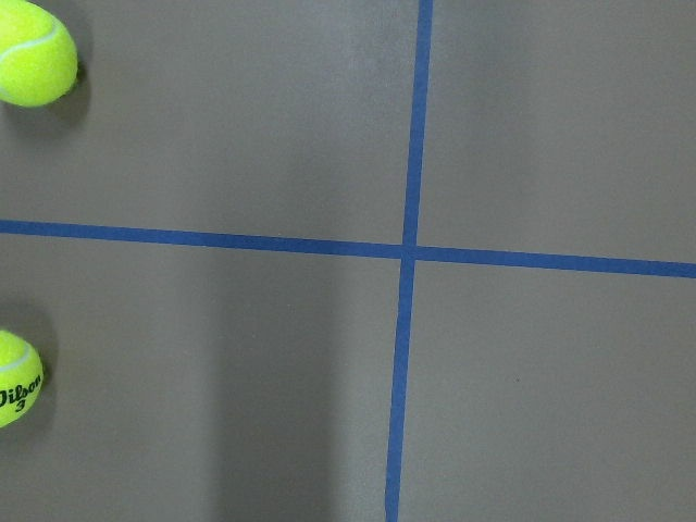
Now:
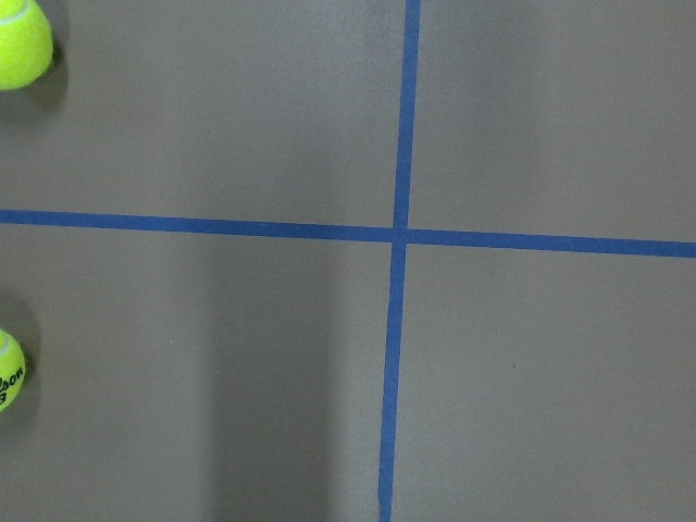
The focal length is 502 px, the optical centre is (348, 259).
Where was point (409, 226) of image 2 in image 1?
[418, 244]
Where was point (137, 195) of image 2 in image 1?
[155, 209]
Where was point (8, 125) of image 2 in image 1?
[31, 140]
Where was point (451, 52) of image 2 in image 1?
[460, 78]
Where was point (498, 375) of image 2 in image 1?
[502, 388]
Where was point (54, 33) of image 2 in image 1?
[79, 53]
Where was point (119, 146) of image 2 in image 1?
[138, 162]
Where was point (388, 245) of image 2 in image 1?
[398, 261]
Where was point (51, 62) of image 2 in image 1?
[75, 81]
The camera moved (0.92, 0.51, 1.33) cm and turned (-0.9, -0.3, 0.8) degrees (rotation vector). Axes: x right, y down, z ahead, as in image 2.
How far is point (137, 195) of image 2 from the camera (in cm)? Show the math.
Match in image 1: (155, 209)
Lens distortion: small
Corrected for the turn = (155, 209) rotated by (0.9, 0.3, -0.8) degrees = (157, 204)
Disparity in x = 157 − 137 = 20 px
Pixels from centre = 157 − 348 = -191 px
Depth = (focal length × move right − pixels from centre × move ahead) / disparity = (502 × 0.92 − (-191) × 1.33) / 20 = (461.84 − (-254.03)) / 20 = 715.87 / 20 = 35.8 cm
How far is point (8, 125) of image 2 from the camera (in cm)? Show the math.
Match in image 1: (31, 140)
Lens distortion: small
Corrected for the turn = (31, 140) rotated by (0.9, 0.3, -0.8) degrees = (32, 136)
Disparity in x = 32 − 8 = 24 px
Pixels from centre = 32 − 348 = -316 px
Depth = (focal length × move right − pixels from centre × move ahead) / disparity = (502 × 0.92 − (-316) × 1.33) / 24 = (461.84 − (-420.28)) / 24 = 882.12 / 24 = 36.8 cm
